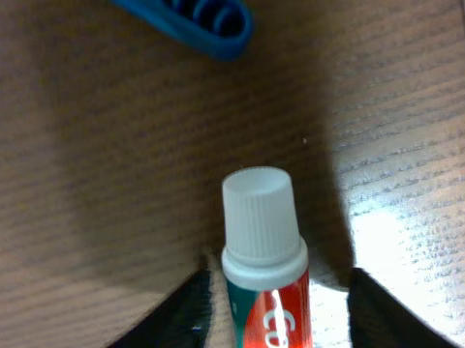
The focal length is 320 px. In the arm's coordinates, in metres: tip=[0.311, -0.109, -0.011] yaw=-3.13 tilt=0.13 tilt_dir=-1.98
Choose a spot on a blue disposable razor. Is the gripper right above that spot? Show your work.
Blue disposable razor: at (206, 23)
Where the gripper would land: (269, 285)
Error right in the picture ≈ -0.014 m
Error up in the picture ≈ 0.072 m
Picture right, in the arm's axes = (cos(yaw), sin(yaw)) = (cos(-3.13), sin(-3.13)) = (-1.000, -0.012)
Picture up, in the arm's axes = (-sin(yaw), cos(yaw)) = (0.012, -1.000)
Move = error right × picture right + error up × picture up = -0.014 × (-1.000, -0.012) + 0.072 × (0.012, -1.000) = (0.015, -0.072) m
New position = tip + move = (0.311, -0.109) + (0.015, -0.072) = (0.326, -0.181) m
Length of the move = √(0.015² + (-0.072)²) = 0.074 m
Lined up (within 0.02 m)? 0.074 ≥ 0.02, so no
